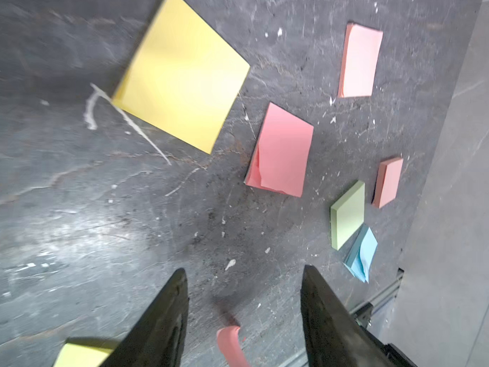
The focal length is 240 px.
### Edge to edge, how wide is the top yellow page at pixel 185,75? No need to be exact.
Measured across, the top yellow page at pixel 185,75 comes to 8 centimetres.

